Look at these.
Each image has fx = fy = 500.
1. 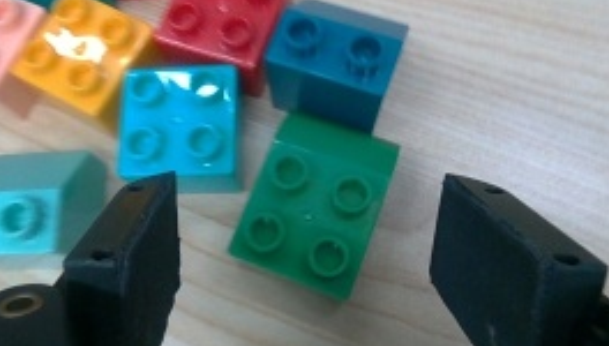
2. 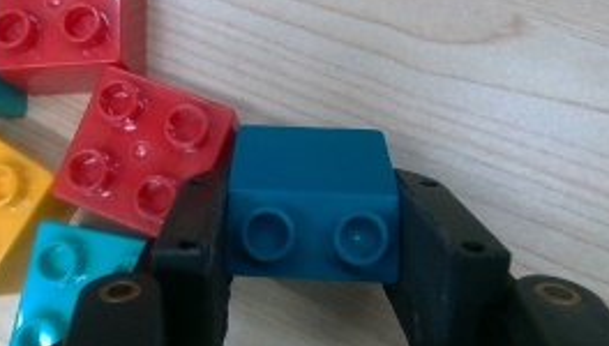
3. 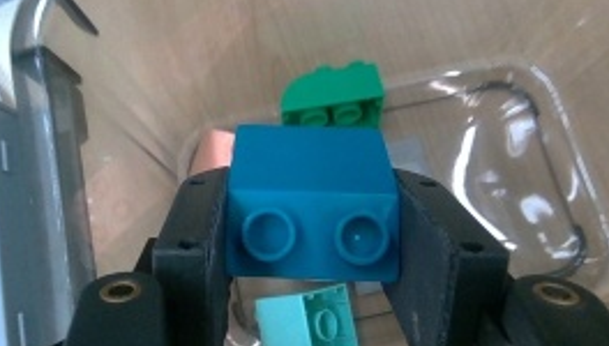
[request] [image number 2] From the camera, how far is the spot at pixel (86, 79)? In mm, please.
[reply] 118 mm
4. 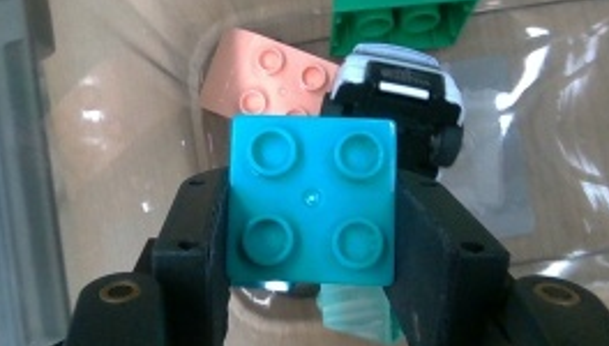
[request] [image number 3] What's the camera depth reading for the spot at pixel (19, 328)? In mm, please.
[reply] 130 mm
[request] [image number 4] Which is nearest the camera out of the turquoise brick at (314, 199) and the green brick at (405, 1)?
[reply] the turquoise brick
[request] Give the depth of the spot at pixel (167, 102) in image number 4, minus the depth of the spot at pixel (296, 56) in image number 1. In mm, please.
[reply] 74 mm
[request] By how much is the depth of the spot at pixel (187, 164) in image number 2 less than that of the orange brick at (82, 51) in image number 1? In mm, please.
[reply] 35 mm
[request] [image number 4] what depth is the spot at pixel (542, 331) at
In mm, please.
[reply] 65 mm
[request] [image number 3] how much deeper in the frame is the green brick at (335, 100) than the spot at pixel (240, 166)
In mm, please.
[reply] 125 mm
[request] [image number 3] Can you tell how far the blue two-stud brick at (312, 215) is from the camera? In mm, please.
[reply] 96 mm
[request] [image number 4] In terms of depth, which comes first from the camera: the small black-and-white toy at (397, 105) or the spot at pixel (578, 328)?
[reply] the spot at pixel (578, 328)
